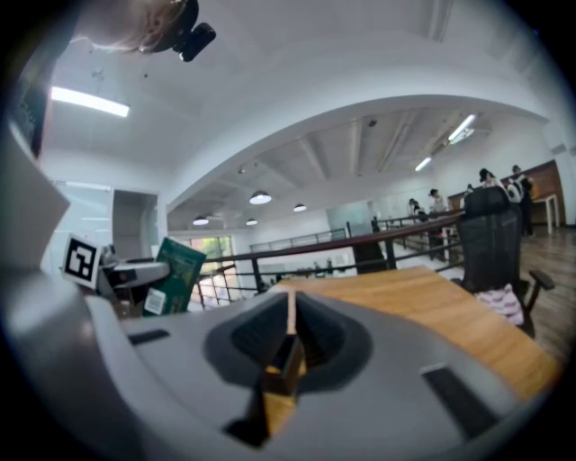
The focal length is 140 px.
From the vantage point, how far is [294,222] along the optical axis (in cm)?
698.9

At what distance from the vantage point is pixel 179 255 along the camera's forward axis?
189 millimetres

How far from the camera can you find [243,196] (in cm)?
625.6

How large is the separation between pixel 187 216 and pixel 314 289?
611.9 cm

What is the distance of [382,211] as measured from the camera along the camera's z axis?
5643mm

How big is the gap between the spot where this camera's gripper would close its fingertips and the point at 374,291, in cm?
64.9

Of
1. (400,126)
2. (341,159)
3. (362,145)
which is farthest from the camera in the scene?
(341,159)

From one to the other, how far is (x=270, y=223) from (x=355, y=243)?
21.691 feet

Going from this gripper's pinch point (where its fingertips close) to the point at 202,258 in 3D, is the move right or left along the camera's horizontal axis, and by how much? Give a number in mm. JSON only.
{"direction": "left", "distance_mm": 157}

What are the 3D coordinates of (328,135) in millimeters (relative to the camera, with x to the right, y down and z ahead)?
(1044, -2576, 3402)

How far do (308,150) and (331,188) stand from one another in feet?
9.62

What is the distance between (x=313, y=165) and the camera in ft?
16.09

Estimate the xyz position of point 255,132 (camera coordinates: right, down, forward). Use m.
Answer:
(-0.417, -1.036, 1.317)

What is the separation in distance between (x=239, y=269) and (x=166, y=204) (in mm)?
5598

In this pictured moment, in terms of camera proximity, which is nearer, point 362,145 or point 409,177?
point 362,145

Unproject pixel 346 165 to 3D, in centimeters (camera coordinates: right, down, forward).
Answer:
(226.9, -255.1, 525.5)

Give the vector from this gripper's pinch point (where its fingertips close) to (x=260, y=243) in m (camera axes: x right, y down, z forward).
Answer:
(-1.820, 0.988, 7.498)

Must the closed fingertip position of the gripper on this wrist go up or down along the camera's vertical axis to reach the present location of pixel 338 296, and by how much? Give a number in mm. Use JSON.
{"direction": "down", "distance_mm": 293}

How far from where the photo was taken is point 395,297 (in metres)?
0.45

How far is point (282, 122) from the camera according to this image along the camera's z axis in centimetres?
118.5

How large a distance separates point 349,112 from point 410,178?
652.3 cm

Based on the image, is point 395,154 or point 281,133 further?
point 395,154

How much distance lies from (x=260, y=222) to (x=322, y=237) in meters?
3.53

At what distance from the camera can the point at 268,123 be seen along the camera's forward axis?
1254 millimetres

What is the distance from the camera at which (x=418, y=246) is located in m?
2.66

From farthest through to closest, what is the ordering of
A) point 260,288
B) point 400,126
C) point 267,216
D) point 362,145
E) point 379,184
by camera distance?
1. point 267,216
2. point 379,184
3. point 362,145
4. point 400,126
5. point 260,288
